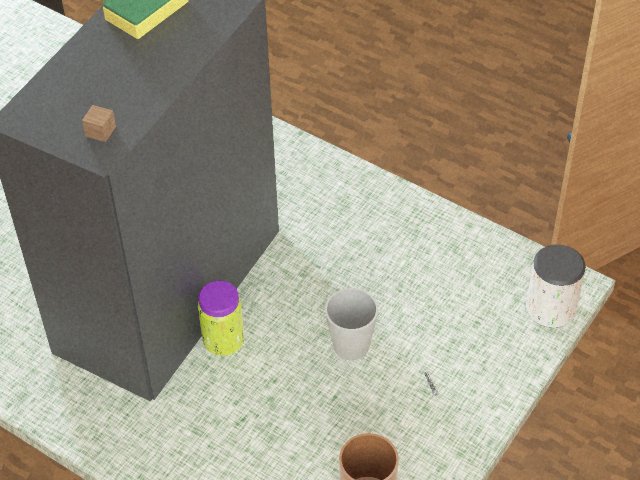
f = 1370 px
Query: Estimate the camera's range to the jar at 221,318. [m] Digits only.
Result: 1.91
Query: Estimate how far from the lens the can at 555,285 is. [m] Digits only.
Result: 1.93
Query: From where the camera stands, is the cup at 351,316 or the cube at 99,123 closer?
Result: cube
